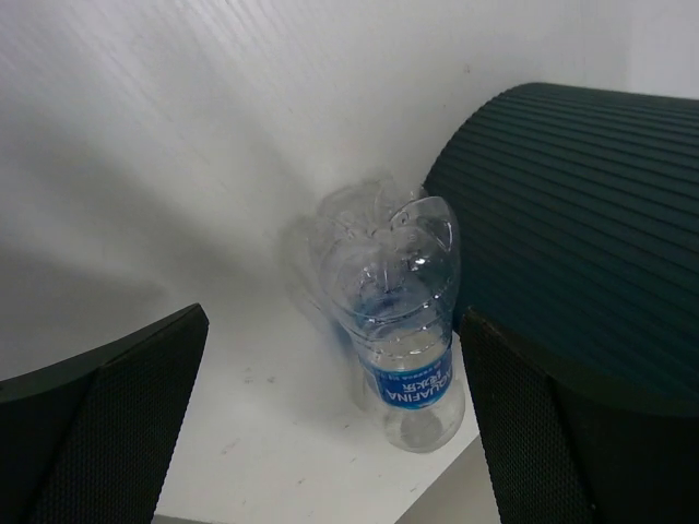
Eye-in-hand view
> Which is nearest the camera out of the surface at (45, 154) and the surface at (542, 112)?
surface at (45, 154)
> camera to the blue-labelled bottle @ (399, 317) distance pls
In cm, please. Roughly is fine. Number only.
19
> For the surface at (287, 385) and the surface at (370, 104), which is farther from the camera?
surface at (287, 385)
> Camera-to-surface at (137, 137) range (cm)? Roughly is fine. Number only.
15
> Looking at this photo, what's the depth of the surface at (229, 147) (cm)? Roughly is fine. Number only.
17
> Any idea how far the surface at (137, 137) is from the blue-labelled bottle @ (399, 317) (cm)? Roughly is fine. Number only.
12
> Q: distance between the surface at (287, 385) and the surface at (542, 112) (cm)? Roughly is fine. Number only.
21
